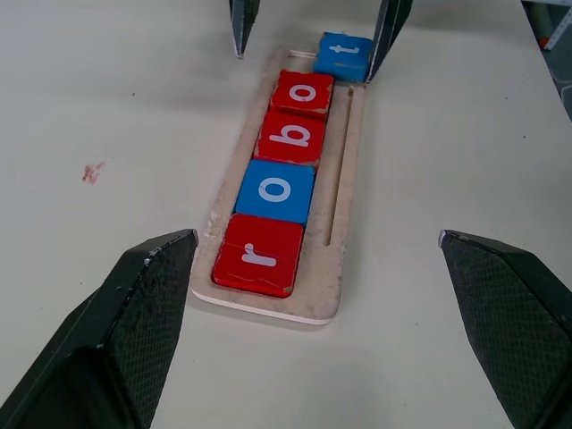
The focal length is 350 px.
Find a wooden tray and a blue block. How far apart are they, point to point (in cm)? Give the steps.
Wooden tray: pixel (313, 303), depth ≈ 13.9 cm
Blue block: pixel (274, 189), depth ≈ 16.0 cm
Offset across the image ≈ 4.9 cm
Depth offset = 16.0 - 13.9 = 2.1 cm
Distance = sqrt(offset across the image^2 + depth offset^2) = sqrt(4.9^2 + 2.1^2) = 5.3 cm
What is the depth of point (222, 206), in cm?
15.8
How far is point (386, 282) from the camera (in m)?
0.148
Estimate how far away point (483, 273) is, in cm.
8.0
